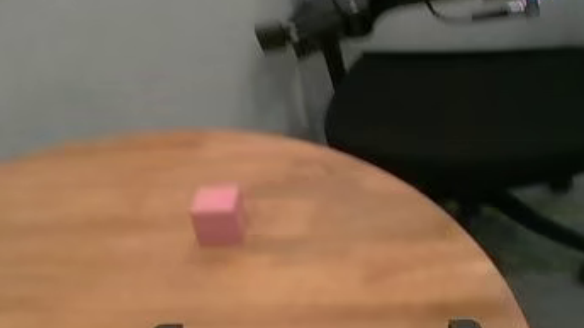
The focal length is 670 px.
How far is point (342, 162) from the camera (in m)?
0.529
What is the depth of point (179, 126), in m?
1.092
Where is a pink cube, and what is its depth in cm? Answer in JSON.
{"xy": [216, 204], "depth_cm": 45.3}
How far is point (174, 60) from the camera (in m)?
1.061
